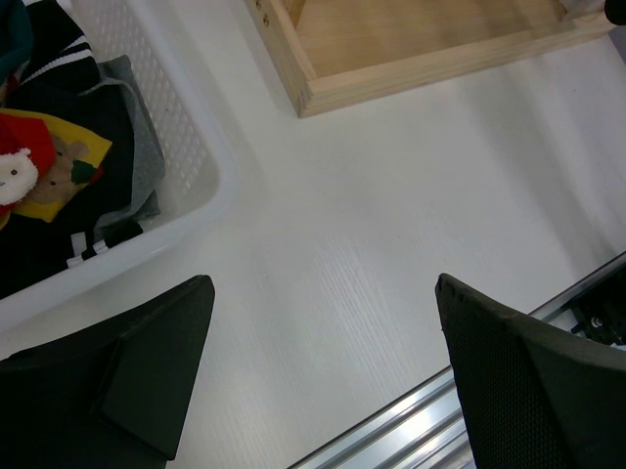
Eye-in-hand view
[request] What is the true 3D distance from pixel x=281, y=316 to pixel x=261, y=145?
[reply] about 17.9cm
[request] what depth is pixel x=261, y=390 at
[reply] about 35.0cm
[request] Could you estimate how far pixel x=281, y=316 is from the camera?
[reply] about 37.0cm
[request] From the camera, how far is pixel x=261, y=145?
[reply] about 40.6cm
[request] How distant is pixel x=123, y=351 from pixel x=261, y=390?
[reply] about 28.9cm
